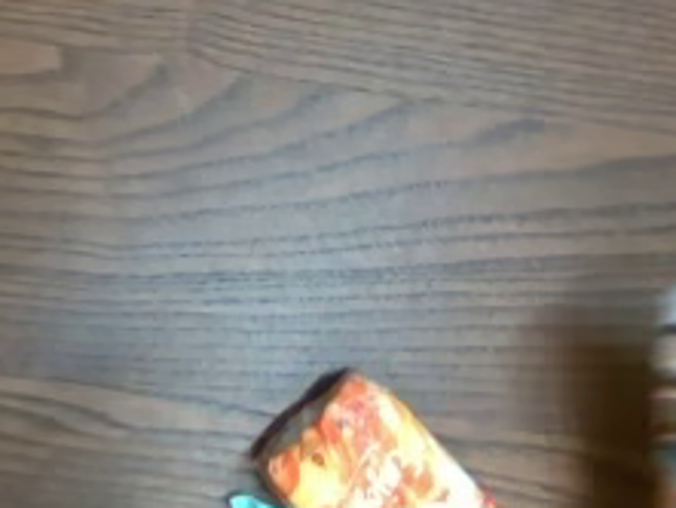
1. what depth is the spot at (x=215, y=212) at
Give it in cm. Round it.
37 cm
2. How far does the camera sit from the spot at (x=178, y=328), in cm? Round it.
36 cm
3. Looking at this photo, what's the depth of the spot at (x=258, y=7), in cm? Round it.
38 cm
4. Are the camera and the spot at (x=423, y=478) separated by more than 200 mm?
yes
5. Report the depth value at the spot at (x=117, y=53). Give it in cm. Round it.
36 cm
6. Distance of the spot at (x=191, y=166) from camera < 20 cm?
no
